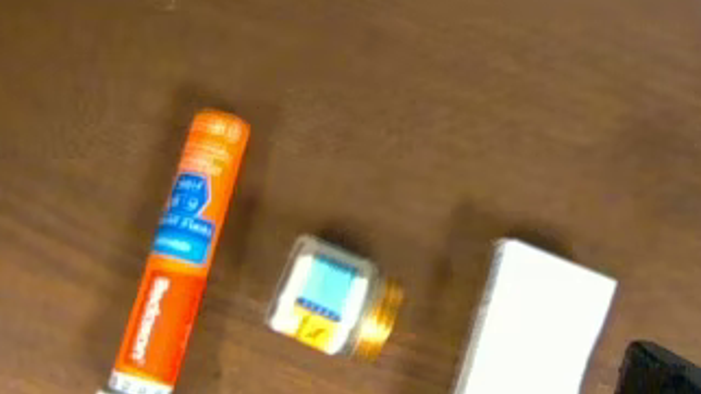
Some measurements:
Distance from camera to the small amber jar at pixel x=331, y=297: does it exceed 20 inches?
[a] No
[b] Yes
[a] No
depth from camera for the white-and-green carton at pixel x=521, y=384
[a] 23.5 inches
[b] 3.5 inches
[c] 12.5 inches
[d] 6.7 inches
[c] 12.5 inches
So how far away from us is the surface at x=92, y=223 in this picture?
[a] 7.9 inches
[b] 13.4 inches
[b] 13.4 inches
How far does the camera sit from the surface at x=123, y=305?
[a] 26.8 inches
[b] 54.5 inches
[c] 6.5 inches
[d] 13.2 inches
[d] 13.2 inches
What distance separates the small amber jar at pixel x=331, y=297 from the orange tube at pixel x=179, y=260?
[a] 5.5 inches
[b] 2.7 inches
[b] 2.7 inches
how far away is the surface at x=403, y=207 from the white-and-green carton at pixel x=521, y=384
[a] 8.4 inches
[b] 3.8 inches
[b] 3.8 inches
Find the real distance, not the image one, between the surface at x=218, y=27 and the surface at x=129, y=331.
[a] 13.5 inches
[b] 6.5 inches
[b] 6.5 inches
please estimate depth for the surface at x=297, y=188
[a] 21.9 inches
[b] 9.0 inches
[c] 14.0 inches
[d] 34.4 inches
[c] 14.0 inches
